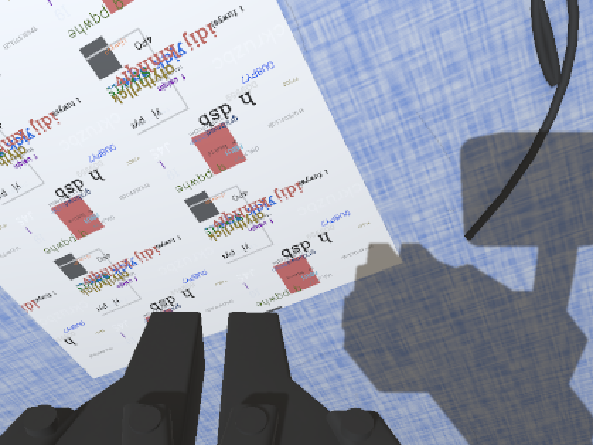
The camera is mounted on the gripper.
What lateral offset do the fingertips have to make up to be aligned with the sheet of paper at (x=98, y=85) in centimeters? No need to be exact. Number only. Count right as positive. -7
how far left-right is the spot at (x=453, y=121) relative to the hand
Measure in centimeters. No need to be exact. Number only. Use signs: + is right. 9
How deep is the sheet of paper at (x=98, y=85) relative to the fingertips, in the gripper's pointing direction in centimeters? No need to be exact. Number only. 17
